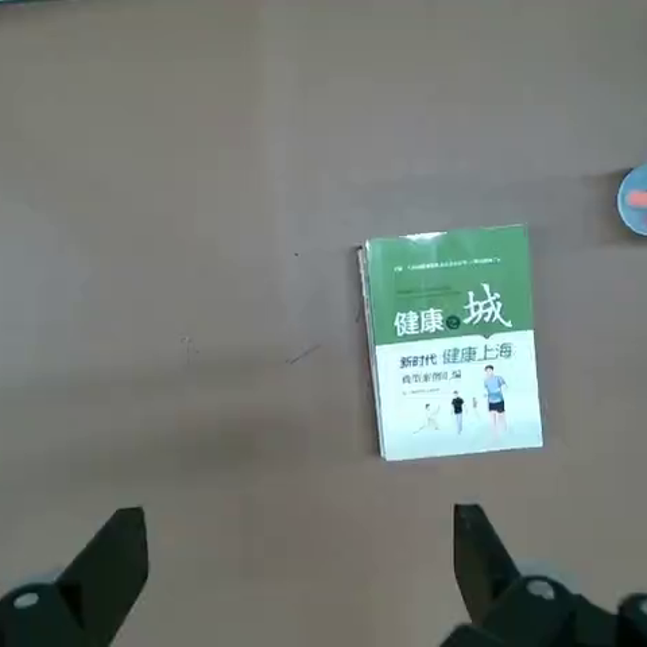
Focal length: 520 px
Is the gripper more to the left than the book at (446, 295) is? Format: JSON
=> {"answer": true}
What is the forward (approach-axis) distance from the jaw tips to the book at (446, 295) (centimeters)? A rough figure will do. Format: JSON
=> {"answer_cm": 41}
